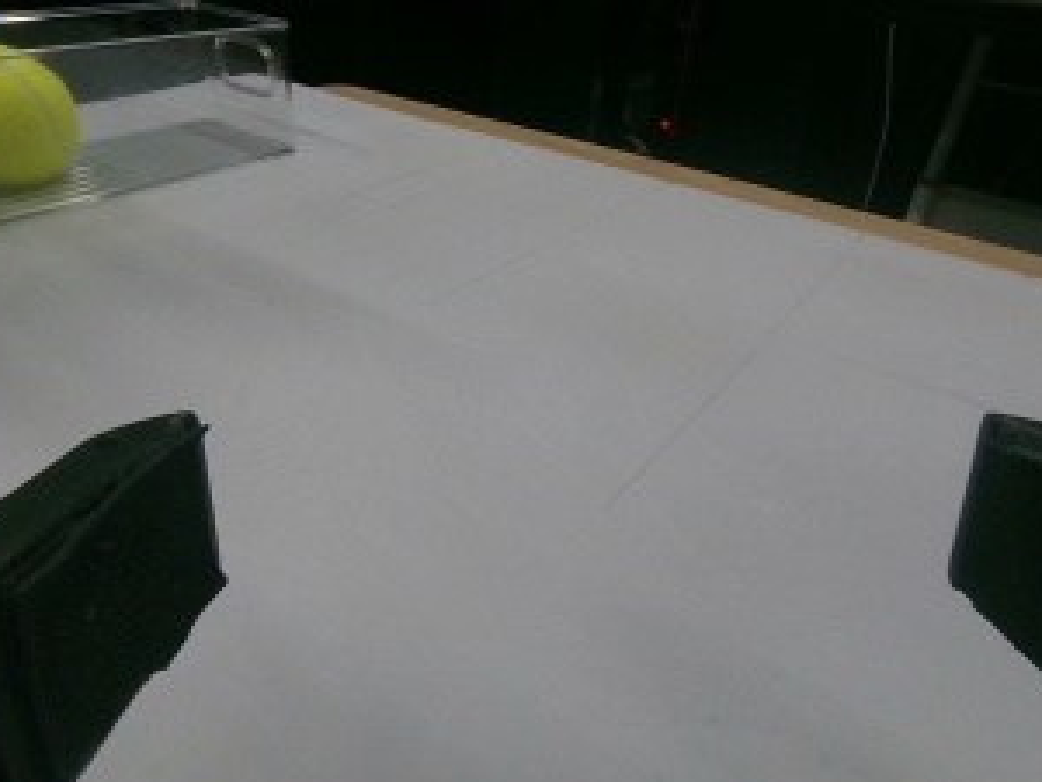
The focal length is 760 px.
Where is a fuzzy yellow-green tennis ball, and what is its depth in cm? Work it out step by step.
Location: (8, 123)
Edge pixels: (3, 46), (3, 185)
Size in the image = 185 - 46 = 139 px
Real size ~ 5.9 cm
Depth = focal length * real size / size in the image = 760 * 5.9 / 139 = 32.3 cm
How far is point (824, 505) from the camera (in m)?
0.223
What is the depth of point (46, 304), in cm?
29.2
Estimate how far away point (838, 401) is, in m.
0.270
